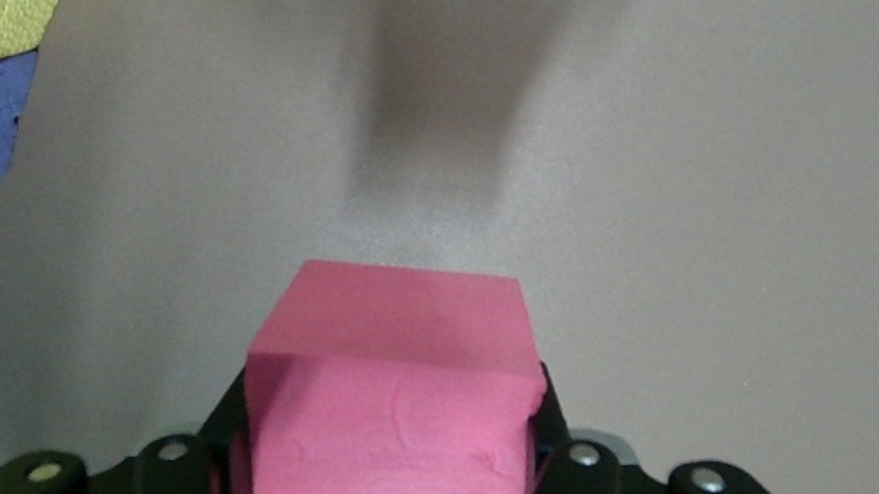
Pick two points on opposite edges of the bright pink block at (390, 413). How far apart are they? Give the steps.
Actual span ~ 5.6 cm
Endpoints: (249, 412), (529, 415)
Apparent span = sqrt((529 - 249)**2 + (415 - 412)**2) = 280 px
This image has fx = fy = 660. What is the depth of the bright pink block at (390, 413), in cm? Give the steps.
Depth = focal length * actual span / apparent span = 660 * 5.6 / 280 = 13.2 cm
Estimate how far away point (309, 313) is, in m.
0.150
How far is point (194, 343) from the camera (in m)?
0.301
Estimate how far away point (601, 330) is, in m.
0.287
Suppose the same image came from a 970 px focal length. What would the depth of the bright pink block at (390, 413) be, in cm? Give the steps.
Depth = focal length * actual span / apparent span = 970 * 5.6 / 280 = 19.4 cm
